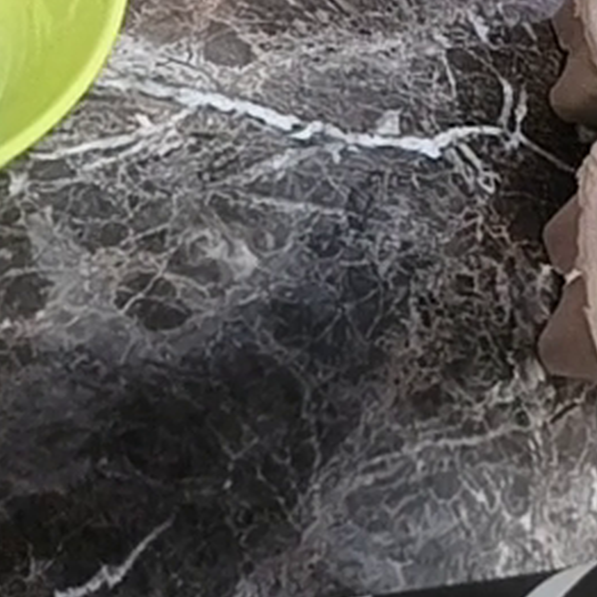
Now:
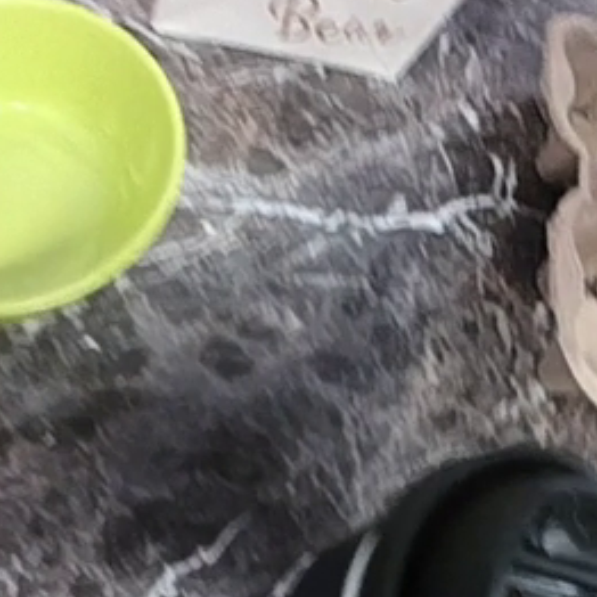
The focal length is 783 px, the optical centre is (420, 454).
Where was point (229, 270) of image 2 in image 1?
[165, 180]
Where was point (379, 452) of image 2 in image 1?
[344, 440]
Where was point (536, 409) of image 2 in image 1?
[534, 394]
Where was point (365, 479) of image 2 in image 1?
[325, 475]
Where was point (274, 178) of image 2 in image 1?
[237, 69]
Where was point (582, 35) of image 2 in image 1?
out of view
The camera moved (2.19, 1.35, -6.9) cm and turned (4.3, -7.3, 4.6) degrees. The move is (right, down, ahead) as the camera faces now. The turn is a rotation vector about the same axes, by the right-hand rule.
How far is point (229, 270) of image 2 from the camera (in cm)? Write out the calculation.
In image 1: (165, 180)
Lens distortion: too large to triangulate
Depth by eye ≈ 27.1 cm
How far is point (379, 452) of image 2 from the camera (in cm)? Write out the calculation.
In image 1: (344, 440)
Lens distortion: small
With the camera's turn undone = (344, 440) rotated by (-4.3, 7.3, -4.6) degrees = (445, 501)
Disparity in x = 445 - 379 = 66 px
Pixels from centre = 445 - 420 = 25 px
Depth = (focal length × move right - pixels from centre × move ahead) / disparity = (783 × 2.19 - 25 × (-6.9)) / 66 = (1714.77 - (-172.5)) / 66 = 1887.27 / 66 = 28.6 cm
